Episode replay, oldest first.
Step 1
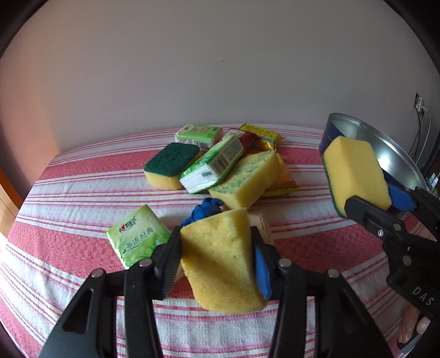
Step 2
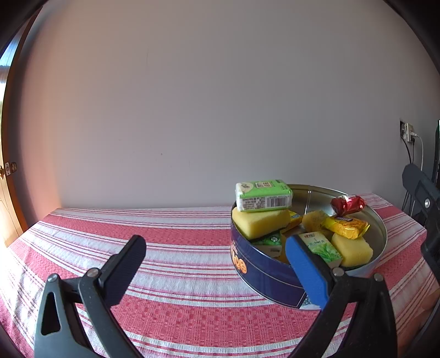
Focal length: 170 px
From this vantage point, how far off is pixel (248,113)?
14.6 inches.
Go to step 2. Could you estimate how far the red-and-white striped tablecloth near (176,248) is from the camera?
12.4 inches.
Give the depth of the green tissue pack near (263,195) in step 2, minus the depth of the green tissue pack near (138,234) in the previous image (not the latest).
3.9 inches.
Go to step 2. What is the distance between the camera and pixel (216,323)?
6.4 inches.
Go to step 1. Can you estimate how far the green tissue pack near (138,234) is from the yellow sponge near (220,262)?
3.1 inches.
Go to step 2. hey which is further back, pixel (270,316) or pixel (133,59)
Pixel (133,59).
